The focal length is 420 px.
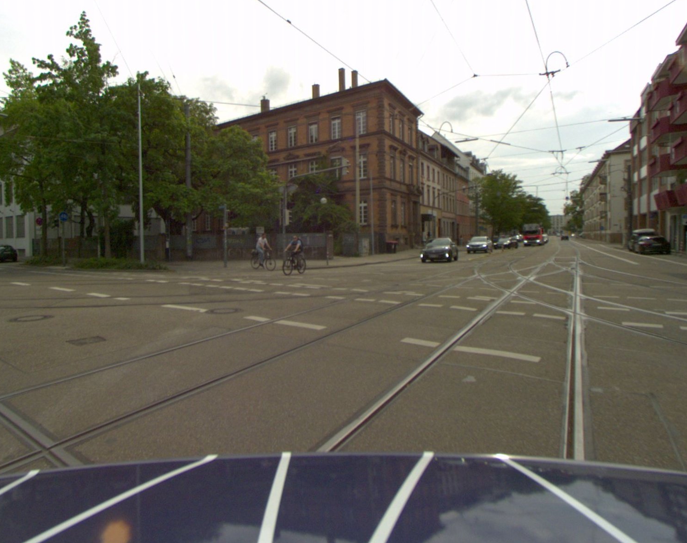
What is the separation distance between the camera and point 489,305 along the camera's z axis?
31.8ft

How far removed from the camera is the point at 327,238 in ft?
93.4

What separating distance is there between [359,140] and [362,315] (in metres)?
28.0

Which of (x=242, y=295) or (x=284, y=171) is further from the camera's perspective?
(x=284, y=171)

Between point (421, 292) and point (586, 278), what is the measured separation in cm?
721

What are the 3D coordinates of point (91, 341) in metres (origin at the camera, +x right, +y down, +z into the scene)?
(-4.17, 1.15, 6.49)

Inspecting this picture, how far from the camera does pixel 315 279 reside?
1505cm

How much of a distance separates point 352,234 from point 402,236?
11386mm

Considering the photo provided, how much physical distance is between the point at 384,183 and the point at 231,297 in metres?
28.7

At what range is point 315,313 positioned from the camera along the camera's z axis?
8464 mm

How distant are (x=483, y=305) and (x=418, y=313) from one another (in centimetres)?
186

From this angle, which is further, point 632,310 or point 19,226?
point 19,226

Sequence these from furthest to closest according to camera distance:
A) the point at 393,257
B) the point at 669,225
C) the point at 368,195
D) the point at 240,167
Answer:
the point at 669,225, the point at 368,195, the point at 393,257, the point at 240,167

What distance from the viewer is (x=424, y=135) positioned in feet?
167

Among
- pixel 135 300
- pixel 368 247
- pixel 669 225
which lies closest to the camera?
pixel 135 300

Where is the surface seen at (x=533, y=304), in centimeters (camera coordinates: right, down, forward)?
(406, 68, 1001)

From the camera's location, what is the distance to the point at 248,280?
1606 centimetres

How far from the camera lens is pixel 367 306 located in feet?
30.9

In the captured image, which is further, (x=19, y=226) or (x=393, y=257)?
(x=19, y=226)

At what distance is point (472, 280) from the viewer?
14.9m

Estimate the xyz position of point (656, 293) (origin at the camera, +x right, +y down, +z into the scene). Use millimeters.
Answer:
(7686, 504, 11793)

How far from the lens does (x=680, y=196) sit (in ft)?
105

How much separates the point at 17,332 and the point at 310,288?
7326 mm
